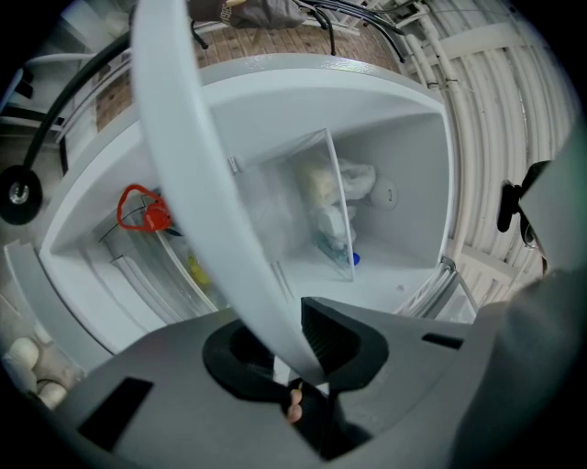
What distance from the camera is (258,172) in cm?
47.3

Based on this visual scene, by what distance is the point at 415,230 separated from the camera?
339mm

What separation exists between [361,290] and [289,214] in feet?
1.25

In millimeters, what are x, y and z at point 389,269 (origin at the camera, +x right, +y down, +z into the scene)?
(294, 117, 373)

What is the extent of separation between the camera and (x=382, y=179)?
0.38 m

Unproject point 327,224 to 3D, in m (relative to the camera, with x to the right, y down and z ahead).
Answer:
(0.105, -0.023, 0.425)

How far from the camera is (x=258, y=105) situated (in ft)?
0.35

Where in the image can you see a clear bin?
[321, 201]

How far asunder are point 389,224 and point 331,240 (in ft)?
0.70

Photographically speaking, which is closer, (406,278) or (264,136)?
(264,136)

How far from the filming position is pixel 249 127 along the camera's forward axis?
0.494ft

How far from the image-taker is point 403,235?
385 millimetres

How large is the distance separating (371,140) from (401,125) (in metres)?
0.11

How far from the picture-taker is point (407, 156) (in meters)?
0.27

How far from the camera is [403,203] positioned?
1.135ft

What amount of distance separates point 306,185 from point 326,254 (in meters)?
0.27

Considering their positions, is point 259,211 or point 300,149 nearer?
point 300,149
